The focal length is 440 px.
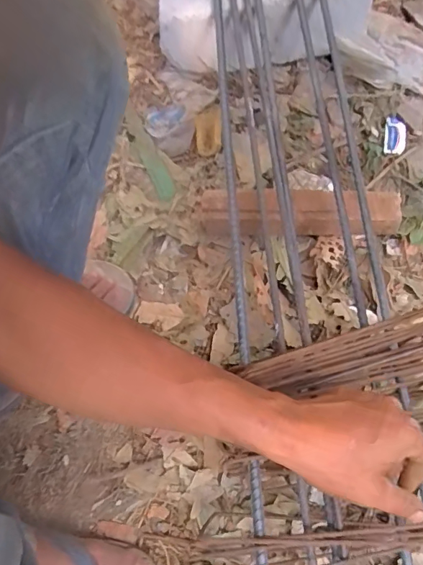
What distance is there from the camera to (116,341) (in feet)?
1.060

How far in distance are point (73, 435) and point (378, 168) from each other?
585 millimetres

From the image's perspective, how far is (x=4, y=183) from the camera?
336 millimetres

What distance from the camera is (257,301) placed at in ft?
2.037

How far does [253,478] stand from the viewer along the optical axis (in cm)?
40.3

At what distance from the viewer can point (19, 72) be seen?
1.027 ft

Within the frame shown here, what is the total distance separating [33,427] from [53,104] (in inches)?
16.67

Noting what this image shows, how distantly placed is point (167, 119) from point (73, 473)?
0.539 meters

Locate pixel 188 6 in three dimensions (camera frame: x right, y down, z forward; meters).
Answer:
(-0.018, -0.377, 0.771)

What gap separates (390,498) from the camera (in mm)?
295

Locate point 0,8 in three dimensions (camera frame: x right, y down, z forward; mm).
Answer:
(-108, -137, 302)

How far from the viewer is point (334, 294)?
2.003 ft

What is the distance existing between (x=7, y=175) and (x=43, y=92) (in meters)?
0.057

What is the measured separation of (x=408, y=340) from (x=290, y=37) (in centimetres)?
55.8

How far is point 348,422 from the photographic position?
301 mm

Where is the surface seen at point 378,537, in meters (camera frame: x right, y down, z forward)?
(0.156, 0.241, 0.352)

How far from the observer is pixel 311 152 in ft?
2.457

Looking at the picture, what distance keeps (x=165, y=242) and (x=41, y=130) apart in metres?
0.374
